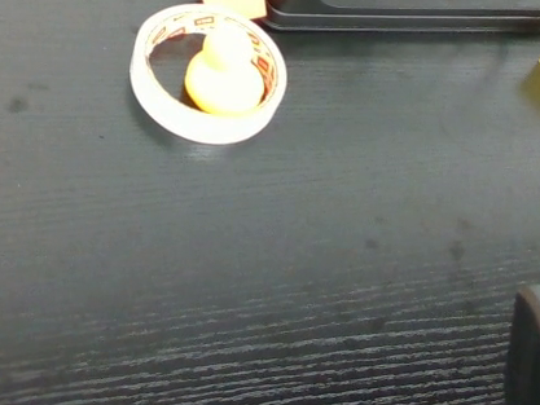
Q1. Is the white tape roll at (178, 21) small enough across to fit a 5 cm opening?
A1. No

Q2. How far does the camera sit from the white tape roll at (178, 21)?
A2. It's 49.7 cm away.

